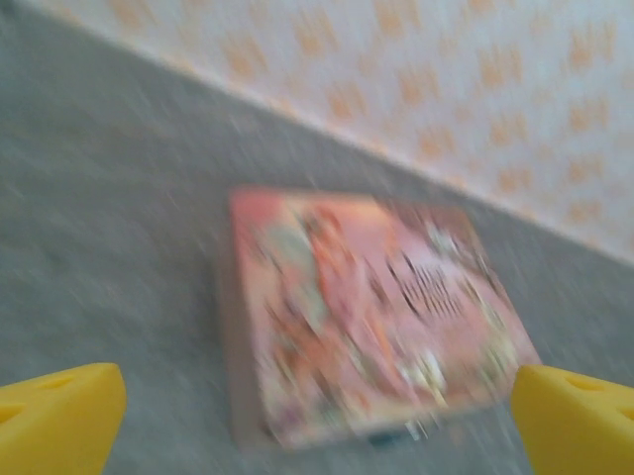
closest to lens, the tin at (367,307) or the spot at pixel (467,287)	The tin at (367,307).
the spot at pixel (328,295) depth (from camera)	27.5 centimeters.
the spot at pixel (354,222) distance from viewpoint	32.7 centimeters.
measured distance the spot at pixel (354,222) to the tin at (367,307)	7.7 centimeters.
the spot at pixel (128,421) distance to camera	26.0 centimeters.
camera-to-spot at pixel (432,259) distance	33.9 centimeters.
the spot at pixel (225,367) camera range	30.5 centimeters.
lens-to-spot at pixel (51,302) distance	28.1 centimeters.
